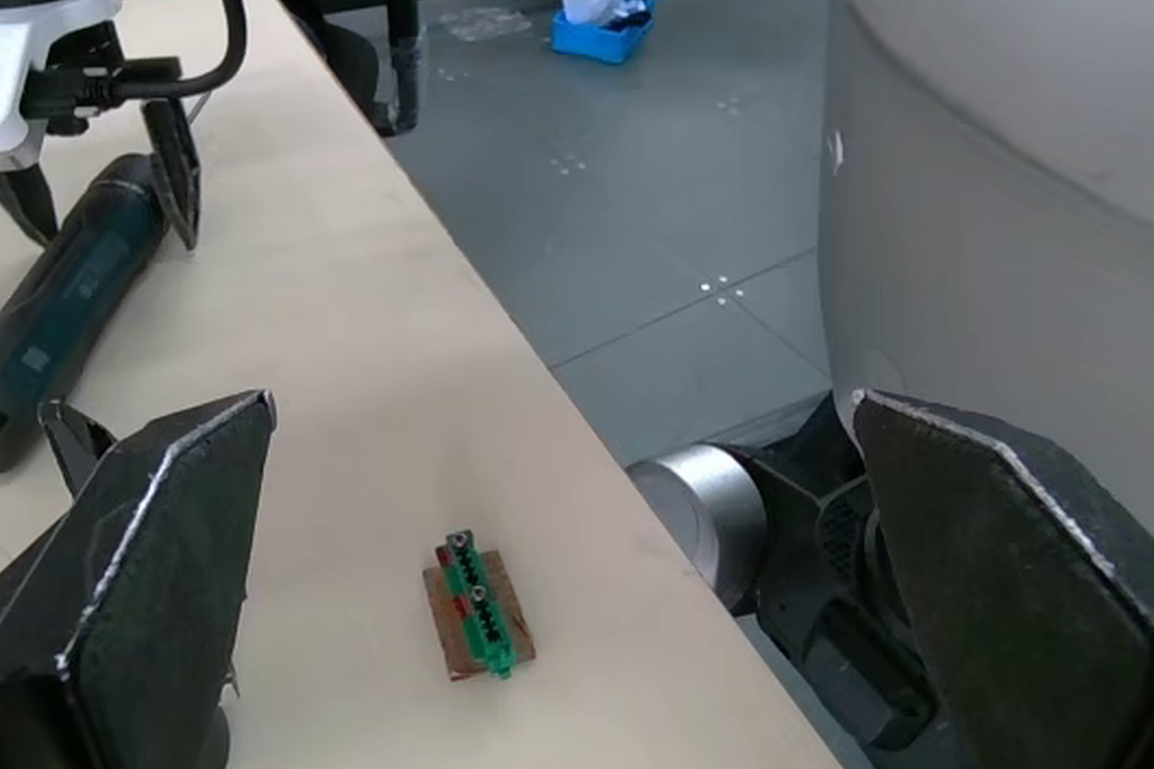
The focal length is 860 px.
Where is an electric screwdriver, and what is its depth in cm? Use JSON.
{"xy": [27, 358], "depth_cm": 31.6}
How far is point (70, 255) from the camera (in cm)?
35.4
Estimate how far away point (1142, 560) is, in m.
0.06
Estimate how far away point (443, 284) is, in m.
0.39
